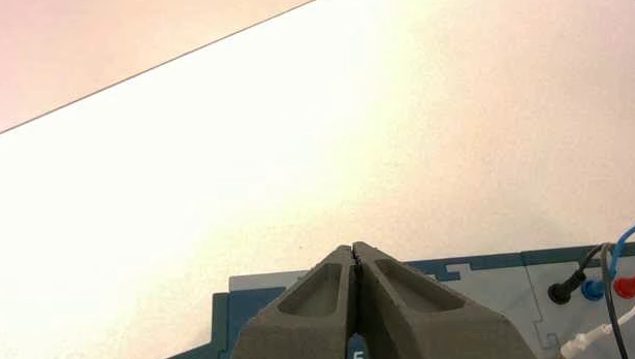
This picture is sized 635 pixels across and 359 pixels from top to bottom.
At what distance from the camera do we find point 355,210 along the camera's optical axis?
417mm

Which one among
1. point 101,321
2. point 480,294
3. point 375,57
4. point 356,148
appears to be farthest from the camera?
point 375,57

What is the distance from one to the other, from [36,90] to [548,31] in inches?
23.42

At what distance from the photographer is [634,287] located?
0.282 metres

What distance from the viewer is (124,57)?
51.7 cm

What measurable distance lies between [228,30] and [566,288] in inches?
17.51

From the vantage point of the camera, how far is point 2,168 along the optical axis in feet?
1.459

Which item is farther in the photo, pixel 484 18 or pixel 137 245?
pixel 484 18

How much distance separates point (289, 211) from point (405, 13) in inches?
11.88

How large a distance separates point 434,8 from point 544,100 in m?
0.178

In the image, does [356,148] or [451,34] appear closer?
[356,148]

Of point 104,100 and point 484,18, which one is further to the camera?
point 484,18

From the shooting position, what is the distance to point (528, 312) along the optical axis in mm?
282

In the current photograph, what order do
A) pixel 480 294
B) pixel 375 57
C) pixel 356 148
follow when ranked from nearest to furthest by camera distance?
pixel 480 294, pixel 356 148, pixel 375 57

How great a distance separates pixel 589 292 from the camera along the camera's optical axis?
0.285 meters

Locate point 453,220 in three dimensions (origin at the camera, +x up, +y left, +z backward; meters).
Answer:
(-0.038, -0.126, -0.411)

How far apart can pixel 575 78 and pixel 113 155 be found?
0.505m

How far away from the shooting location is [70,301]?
37.7cm

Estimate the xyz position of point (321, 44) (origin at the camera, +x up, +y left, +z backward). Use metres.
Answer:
(0.158, -0.005, -0.526)

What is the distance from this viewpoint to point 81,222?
1.360 feet

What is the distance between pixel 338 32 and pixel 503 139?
228mm

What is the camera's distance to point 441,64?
50.8 cm

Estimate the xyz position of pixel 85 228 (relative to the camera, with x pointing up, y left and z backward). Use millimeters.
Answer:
(-45, 213, -411)
